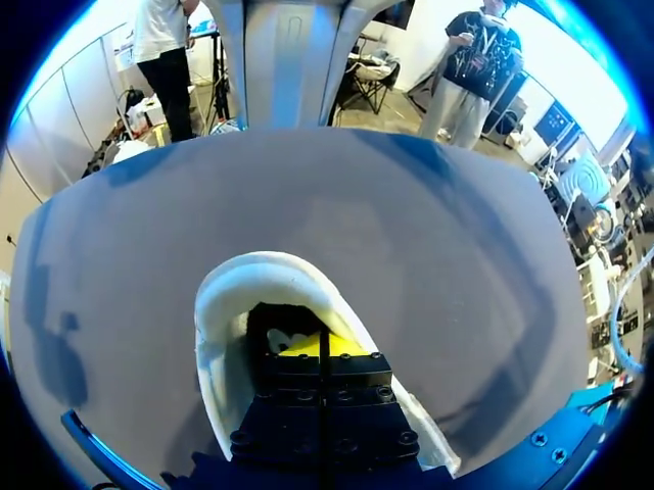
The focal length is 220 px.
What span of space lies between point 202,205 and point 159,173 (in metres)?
0.104

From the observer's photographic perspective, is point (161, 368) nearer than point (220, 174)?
Yes

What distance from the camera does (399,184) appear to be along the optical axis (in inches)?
10.09

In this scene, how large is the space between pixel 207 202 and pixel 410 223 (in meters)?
0.224

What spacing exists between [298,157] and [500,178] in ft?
1.408

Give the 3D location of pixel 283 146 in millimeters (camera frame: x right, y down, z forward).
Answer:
(-54, -135, 254)

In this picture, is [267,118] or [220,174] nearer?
[220,174]

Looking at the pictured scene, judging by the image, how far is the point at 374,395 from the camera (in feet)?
0.211

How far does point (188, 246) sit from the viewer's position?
179 mm

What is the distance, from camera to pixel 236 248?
0.613ft

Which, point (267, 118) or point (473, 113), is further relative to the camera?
point (473, 113)

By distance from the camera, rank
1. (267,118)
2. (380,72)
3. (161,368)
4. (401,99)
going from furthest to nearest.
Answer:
(401,99) → (380,72) → (267,118) → (161,368)

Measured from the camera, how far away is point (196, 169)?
0.720 ft

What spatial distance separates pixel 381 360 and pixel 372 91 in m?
2.428

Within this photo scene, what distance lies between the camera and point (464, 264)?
0.723 feet

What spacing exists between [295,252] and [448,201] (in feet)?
0.721

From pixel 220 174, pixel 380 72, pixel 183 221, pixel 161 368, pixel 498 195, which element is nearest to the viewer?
pixel 161 368

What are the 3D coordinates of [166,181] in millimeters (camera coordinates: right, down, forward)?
(-200, -86, 207)

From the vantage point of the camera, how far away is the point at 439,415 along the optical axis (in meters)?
0.142

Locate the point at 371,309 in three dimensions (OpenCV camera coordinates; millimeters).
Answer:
(41, 53, 183)

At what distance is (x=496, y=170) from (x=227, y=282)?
0.537 metres

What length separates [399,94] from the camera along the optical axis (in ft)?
7.225

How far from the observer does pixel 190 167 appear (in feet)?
0.720
